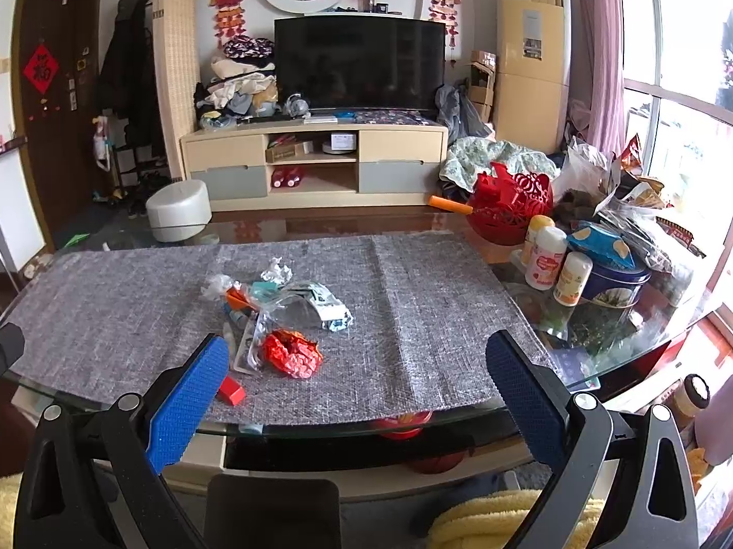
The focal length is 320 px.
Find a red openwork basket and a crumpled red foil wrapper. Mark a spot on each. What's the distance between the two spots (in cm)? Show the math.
Red openwork basket: pixel (511, 206), depth ≈ 56.7 cm
Crumpled red foil wrapper: pixel (292, 353), depth ≈ 34.5 cm
Gap in the image plane ≈ 43.0 cm
Depth gap = 56.7 − 34.5 = 22.2 cm
Total distance = √(gap in the image plane² + depth gap²) = √(43.0² + 22.2²) = 48.4 cm
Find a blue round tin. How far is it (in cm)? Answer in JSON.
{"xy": [613, 278], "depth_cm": 40.1}
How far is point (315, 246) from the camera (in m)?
0.608
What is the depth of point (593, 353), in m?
0.350
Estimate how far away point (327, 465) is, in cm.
39.2
